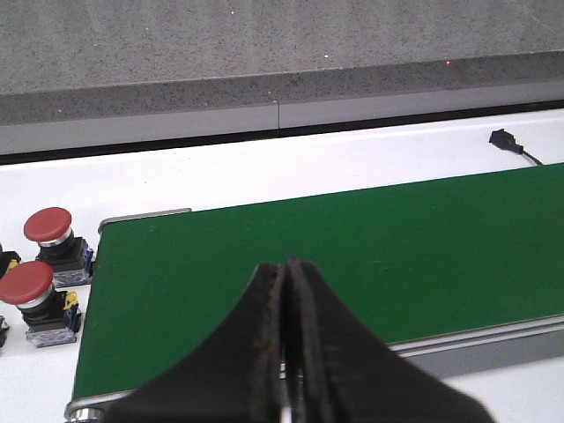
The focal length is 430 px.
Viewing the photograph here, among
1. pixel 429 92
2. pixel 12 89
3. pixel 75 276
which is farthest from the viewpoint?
pixel 429 92

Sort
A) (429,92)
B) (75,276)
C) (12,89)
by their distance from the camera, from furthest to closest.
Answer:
(429,92), (12,89), (75,276)

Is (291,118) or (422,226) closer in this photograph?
(422,226)

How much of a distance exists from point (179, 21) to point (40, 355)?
0.462m

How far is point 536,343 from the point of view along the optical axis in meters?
0.327

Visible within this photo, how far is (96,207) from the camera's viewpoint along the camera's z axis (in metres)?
0.485

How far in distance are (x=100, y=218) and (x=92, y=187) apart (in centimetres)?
5.4

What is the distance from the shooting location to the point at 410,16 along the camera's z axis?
622mm

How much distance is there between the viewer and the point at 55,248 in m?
0.374

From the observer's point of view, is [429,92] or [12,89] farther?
[429,92]

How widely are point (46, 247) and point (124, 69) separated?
0.244 m

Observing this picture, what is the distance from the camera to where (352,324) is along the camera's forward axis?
0.082 meters

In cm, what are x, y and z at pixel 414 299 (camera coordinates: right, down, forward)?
(9.6, 7.8, 31.6)

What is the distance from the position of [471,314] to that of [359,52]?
0.353 metres

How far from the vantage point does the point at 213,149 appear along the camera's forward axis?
55.9cm

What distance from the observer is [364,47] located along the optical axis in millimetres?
553

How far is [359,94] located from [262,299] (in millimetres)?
485

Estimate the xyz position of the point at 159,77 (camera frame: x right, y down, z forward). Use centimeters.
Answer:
(-14.3, -13.1, 50.0)

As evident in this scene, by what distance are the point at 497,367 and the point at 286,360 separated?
0.305 m

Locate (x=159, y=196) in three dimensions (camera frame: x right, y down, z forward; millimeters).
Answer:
(-141, 5, 496)

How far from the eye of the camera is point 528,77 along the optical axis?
565 mm

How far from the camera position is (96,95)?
0.496m
